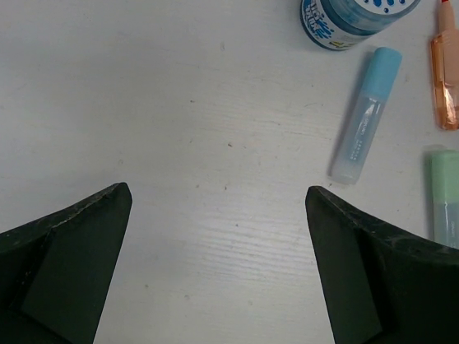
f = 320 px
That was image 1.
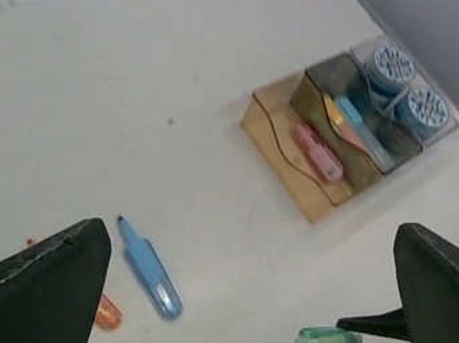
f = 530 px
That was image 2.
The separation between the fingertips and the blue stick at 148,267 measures 0.392 meters.
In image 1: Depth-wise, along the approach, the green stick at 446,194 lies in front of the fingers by 0.070 meters.
